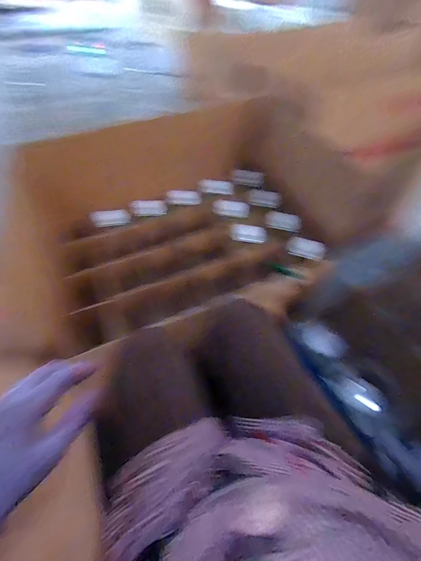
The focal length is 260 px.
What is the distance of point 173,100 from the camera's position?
84.06 inches

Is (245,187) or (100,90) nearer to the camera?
(245,187)

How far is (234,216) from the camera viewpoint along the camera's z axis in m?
0.769

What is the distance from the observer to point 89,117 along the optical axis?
7.165 ft

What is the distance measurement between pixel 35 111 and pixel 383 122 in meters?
2.335

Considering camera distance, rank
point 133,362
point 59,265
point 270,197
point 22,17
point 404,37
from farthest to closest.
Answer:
point 22,17 > point 404,37 > point 270,197 > point 59,265 > point 133,362

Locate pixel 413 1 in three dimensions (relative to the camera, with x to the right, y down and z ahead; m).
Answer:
(0.871, -1.196, 1.119)

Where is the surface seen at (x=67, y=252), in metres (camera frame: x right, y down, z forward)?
(-0.387, -0.077, 0.706)

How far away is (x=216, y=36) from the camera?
1476mm

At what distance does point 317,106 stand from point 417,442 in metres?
1.533

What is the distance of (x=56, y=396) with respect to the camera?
271mm

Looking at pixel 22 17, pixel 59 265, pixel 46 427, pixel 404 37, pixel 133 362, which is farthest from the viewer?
pixel 22 17

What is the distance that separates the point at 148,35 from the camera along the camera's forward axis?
6.173ft

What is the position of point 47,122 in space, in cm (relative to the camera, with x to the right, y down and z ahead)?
(-126.9, -123.2, 203.5)

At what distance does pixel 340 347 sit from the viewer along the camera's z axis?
0.678 meters

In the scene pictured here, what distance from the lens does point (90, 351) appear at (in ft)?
1.645

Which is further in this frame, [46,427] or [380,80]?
[380,80]

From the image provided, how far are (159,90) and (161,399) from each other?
2.367 m

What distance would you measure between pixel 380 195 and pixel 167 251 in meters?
1.024

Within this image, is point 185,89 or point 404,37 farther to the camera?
point 185,89

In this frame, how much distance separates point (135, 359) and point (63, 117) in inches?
93.18

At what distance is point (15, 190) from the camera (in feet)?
2.037

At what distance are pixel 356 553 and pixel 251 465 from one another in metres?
0.194
